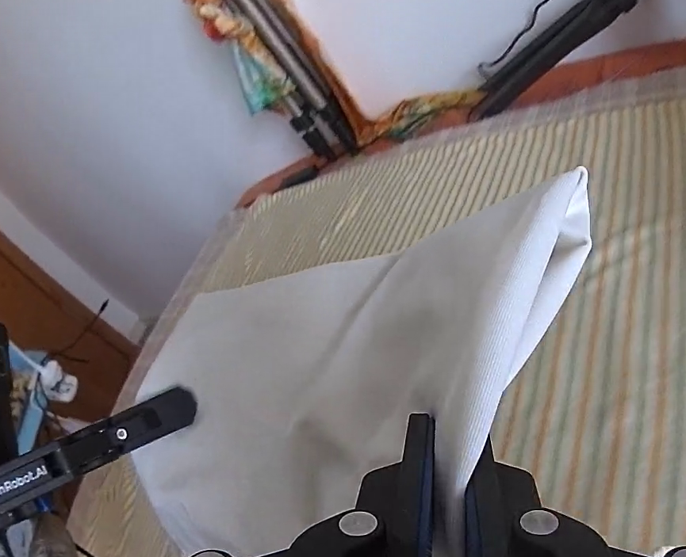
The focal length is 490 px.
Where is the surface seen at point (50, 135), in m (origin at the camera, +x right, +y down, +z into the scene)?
(-0.718, -0.336, 0.979)

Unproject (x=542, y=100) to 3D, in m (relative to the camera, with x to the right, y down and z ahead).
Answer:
(0.175, -0.167, 0.399)

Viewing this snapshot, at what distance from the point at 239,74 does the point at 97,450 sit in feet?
1.49

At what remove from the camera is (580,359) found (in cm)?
21.5

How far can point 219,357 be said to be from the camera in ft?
0.76

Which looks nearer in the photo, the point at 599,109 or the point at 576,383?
the point at 576,383

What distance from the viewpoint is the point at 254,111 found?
1.857ft

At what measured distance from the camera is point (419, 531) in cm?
7.5

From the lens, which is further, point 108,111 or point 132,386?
point 108,111

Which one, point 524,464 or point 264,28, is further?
point 264,28

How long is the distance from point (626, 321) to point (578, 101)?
23.3cm

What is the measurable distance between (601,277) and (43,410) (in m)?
0.91

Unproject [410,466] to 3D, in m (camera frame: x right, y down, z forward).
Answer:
(0.013, 0.038, 0.093)

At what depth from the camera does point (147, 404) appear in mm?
211

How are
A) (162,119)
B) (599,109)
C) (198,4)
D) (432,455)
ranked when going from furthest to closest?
1. (162,119)
2. (198,4)
3. (599,109)
4. (432,455)

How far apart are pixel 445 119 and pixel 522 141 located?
0.14m

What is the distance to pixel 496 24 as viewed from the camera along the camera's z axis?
424 mm

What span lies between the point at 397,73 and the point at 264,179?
1.098 ft

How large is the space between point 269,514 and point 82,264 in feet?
5.75

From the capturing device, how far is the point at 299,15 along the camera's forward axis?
0.49 meters

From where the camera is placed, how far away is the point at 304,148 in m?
0.70

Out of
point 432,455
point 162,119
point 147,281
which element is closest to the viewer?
point 432,455

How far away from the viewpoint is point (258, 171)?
0.79 meters
